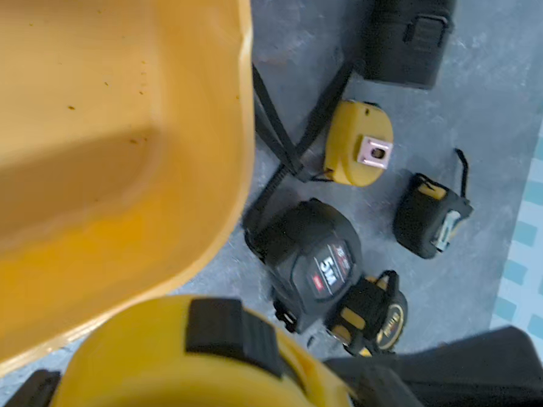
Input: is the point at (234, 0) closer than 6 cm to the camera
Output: No.
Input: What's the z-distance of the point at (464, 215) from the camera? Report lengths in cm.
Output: About 41.4 cm.
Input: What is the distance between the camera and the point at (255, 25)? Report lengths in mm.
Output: About 238 mm.
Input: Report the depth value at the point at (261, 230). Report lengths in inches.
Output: About 11.3 in.
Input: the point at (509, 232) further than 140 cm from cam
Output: No.
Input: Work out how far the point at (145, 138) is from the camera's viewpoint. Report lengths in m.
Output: About 0.211 m.
